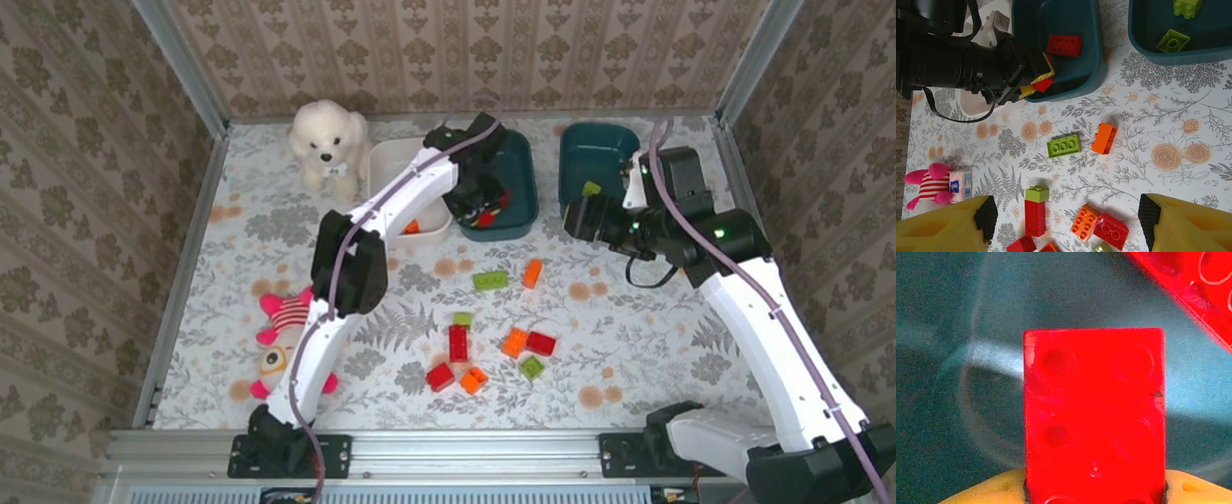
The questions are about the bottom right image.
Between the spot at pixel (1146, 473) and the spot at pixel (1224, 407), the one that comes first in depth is the spot at pixel (1146, 473).
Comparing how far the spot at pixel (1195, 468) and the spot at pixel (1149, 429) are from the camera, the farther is the spot at pixel (1195, 468).
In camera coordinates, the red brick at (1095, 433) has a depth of three inches.
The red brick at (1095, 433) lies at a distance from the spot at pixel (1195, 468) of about four inches.
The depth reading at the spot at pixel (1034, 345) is three inches.
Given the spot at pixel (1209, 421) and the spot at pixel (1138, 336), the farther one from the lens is the spot at pixel (1209, 421).
